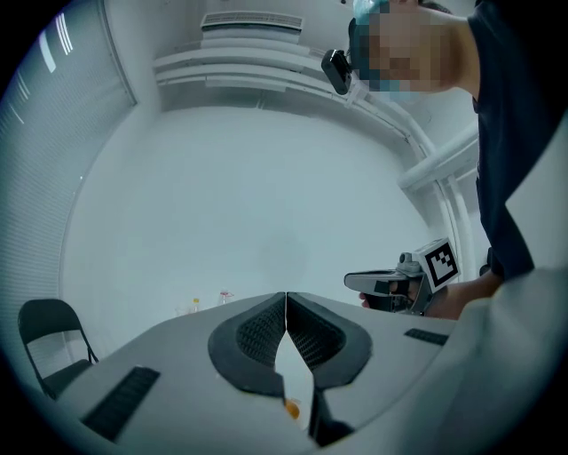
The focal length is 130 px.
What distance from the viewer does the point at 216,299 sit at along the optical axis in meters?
0.610

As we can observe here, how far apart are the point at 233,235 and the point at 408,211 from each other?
5.911 ft

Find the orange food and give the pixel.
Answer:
(290, 410)

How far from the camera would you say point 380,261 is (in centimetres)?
91.4

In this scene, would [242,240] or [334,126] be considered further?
[334,126]

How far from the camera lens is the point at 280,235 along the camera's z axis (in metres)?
0.801

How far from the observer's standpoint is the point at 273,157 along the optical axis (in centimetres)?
98.7

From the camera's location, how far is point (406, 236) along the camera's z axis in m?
1.082

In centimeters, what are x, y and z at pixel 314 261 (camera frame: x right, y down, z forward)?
(18.4, 21.5, 79.8)

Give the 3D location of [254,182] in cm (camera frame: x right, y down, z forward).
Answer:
(-20.9, -30.4, 88.1)

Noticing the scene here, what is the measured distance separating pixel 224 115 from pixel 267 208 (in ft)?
3.754

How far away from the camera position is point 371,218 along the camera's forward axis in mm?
1024

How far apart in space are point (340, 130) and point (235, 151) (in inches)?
50.86

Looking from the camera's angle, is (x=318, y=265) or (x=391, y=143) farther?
(x=391, y=143)

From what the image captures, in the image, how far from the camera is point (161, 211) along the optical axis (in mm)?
683

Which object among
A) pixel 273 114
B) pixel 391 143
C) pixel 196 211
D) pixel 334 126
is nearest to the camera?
pixel 196 211

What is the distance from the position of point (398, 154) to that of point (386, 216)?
4.931ft

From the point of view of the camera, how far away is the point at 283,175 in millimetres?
949
